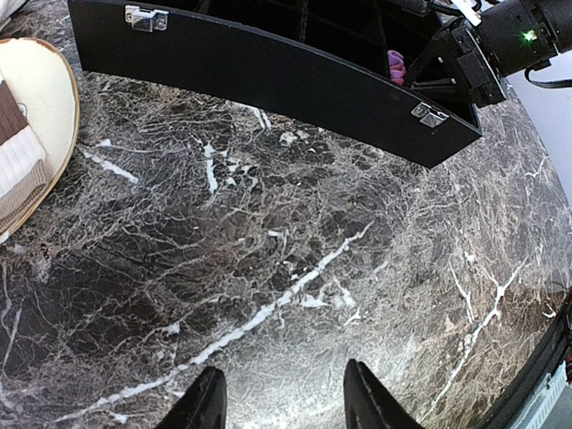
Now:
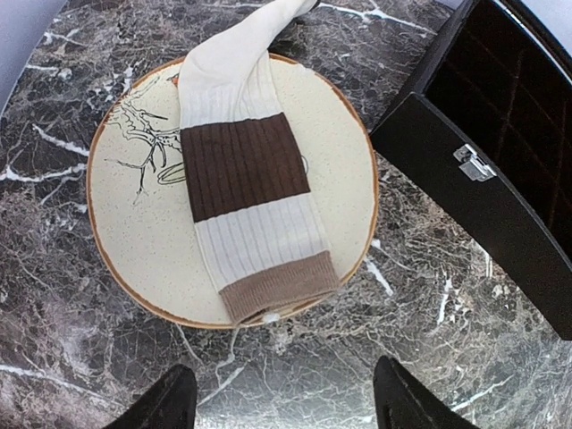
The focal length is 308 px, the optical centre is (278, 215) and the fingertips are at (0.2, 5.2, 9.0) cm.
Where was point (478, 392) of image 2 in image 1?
[326, 254]
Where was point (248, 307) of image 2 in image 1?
out of view
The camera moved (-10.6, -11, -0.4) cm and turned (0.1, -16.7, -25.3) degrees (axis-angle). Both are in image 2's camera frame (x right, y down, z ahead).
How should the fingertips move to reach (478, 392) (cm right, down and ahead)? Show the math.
In image 1: (326, 254)
Lens distortion: too large to triangulate
Depth ~ 21.2 cm
Right of the camera ~ 18.7 cm
Down from the camera ~ 16.6 cm
From the fingertips = (right, down, depth) - fingertips = (18.7, 16.6, 21.2) - (0.2, 5.2, 9.0) = (18.5, 11.4, 12.2) cm
Between the fingers? no
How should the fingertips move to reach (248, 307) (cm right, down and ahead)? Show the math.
In image 1: out of view, so can't triangulate
Depth ~ 17.2 cm
Right of the camera ~ -1.7 cm
Down from the camera ~ 5.3 cm
From the fingertips = (right, down, depth) - fingertips = (-1.7, 5.3, 17.2) - (0.2, 5.2, 9.0) = (-1.9, 0.1, 8.2) cm
Between the fingers? no
